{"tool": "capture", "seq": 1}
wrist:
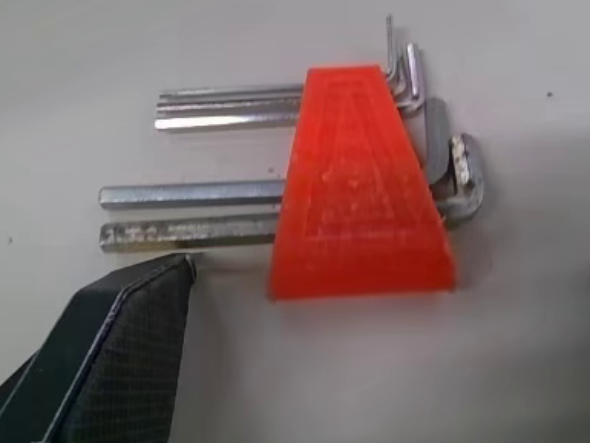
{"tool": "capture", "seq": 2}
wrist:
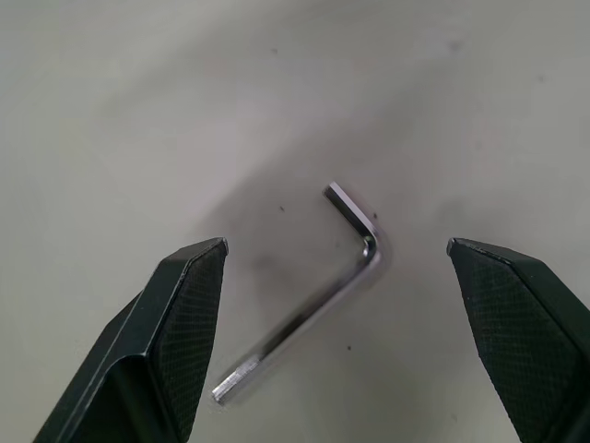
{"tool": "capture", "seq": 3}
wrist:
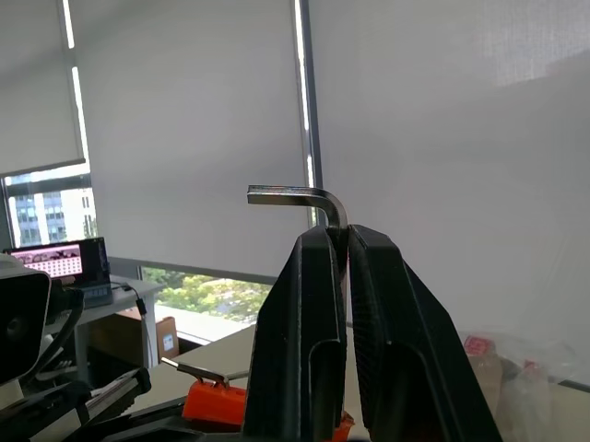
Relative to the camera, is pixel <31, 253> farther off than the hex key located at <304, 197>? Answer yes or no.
yes

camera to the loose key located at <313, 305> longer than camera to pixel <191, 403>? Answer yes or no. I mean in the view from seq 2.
yes

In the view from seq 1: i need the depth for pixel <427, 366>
3.8 inches

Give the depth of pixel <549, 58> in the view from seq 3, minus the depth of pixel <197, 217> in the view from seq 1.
18.1 inches

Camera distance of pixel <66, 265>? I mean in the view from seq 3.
49.2 inches

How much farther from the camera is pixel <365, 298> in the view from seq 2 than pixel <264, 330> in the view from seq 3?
1.9 inches

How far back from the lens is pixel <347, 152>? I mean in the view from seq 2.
4.8 inches

